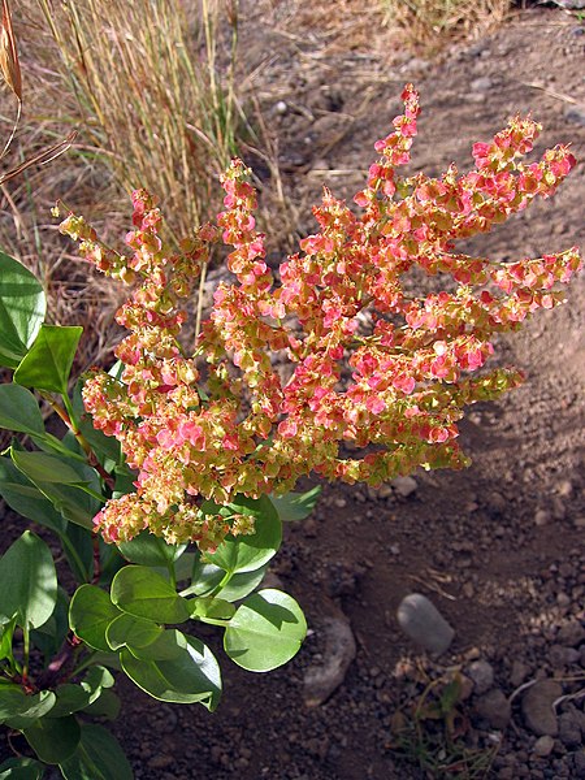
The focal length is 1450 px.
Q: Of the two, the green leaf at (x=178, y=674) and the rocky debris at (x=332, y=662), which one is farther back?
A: rocky debris
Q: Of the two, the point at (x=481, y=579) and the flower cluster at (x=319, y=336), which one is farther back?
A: point at (x=481, y=579)
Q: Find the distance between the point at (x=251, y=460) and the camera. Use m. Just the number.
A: 0.552
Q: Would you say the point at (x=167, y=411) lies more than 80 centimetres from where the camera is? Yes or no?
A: No.
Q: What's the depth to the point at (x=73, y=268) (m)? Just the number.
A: 1.019
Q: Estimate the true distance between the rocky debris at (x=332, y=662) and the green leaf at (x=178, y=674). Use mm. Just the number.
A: 175
